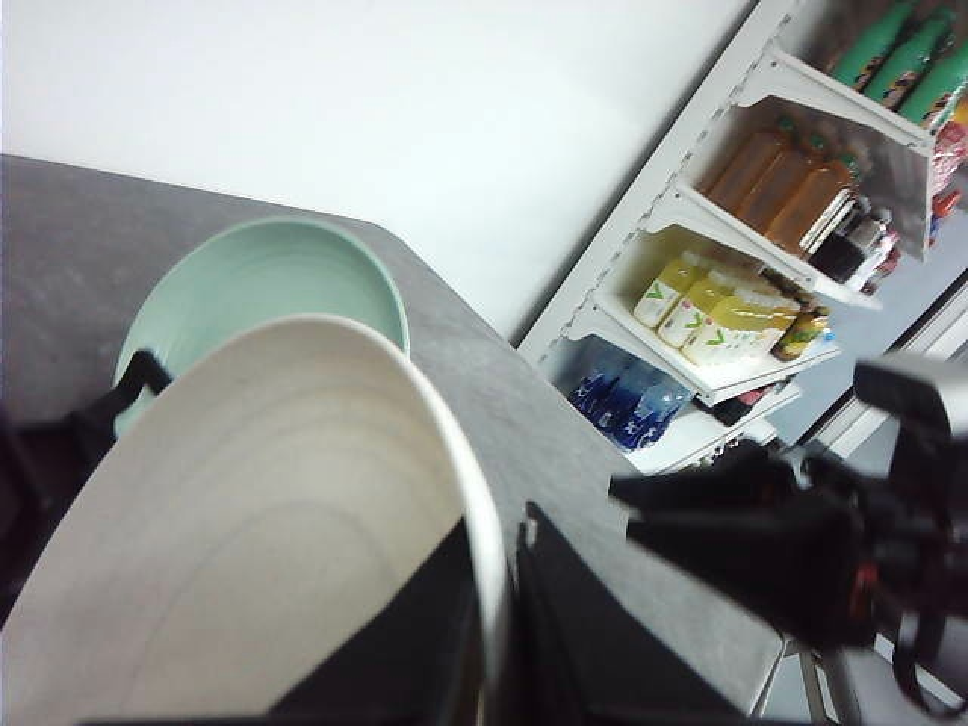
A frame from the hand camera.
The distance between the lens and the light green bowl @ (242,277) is 46.3 centimetres.
